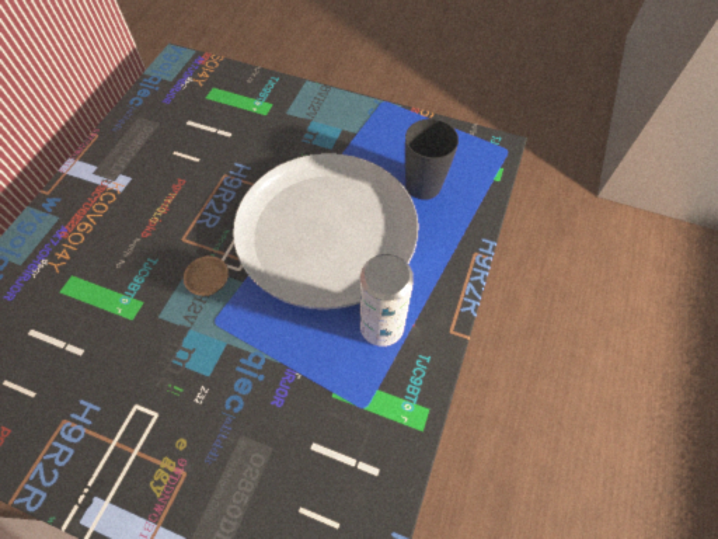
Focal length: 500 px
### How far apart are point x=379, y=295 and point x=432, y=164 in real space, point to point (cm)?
23

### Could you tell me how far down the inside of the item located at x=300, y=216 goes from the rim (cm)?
2

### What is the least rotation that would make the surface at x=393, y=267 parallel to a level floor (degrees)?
1

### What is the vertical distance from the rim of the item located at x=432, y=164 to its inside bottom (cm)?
9

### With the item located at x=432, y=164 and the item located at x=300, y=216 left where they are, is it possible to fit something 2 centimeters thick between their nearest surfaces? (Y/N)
N

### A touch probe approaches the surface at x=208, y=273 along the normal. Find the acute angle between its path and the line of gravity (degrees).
1

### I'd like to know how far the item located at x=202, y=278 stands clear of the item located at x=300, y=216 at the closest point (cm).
2

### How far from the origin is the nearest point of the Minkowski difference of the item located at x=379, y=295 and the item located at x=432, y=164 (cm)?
17

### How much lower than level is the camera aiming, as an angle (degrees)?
61

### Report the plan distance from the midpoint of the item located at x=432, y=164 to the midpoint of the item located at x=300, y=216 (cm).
16

